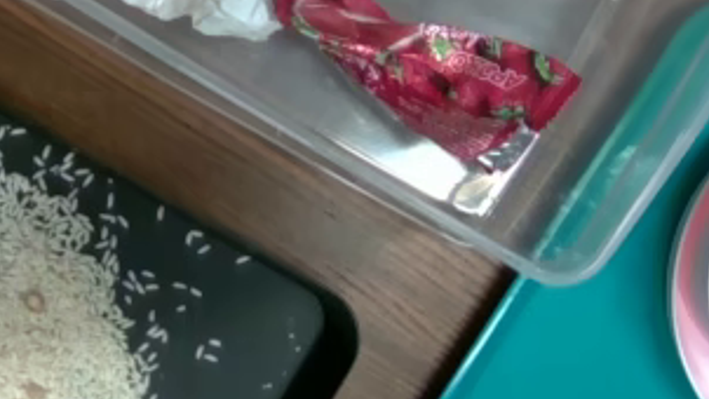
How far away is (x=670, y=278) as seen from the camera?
37.1cm

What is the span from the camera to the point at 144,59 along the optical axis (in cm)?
34.0

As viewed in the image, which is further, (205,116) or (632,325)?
(632,325)

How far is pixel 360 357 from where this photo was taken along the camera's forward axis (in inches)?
14.55

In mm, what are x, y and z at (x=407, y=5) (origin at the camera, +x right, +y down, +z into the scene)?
(23, -89, 359)

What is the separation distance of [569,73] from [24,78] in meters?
0.233

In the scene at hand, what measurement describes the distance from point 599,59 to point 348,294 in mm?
162

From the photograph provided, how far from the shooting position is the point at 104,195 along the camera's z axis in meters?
0.340

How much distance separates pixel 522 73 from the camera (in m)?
0.305

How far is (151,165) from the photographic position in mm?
346

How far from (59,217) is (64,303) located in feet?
0.132

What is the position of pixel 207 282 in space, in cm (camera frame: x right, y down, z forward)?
(-6.9, 3.9, 35.1)

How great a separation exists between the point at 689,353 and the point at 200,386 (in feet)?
0.755

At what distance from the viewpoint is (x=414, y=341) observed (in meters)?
0.373

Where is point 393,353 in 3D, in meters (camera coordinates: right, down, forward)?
(0.018, 0.074, 0.372)

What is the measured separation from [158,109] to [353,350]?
0.143m

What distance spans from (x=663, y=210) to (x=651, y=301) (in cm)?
4.5

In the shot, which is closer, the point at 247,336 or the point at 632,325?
the point at 247,336

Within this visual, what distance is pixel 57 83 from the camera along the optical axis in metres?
0.336

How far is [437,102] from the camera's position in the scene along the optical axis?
317mm

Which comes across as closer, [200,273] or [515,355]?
[200,273]
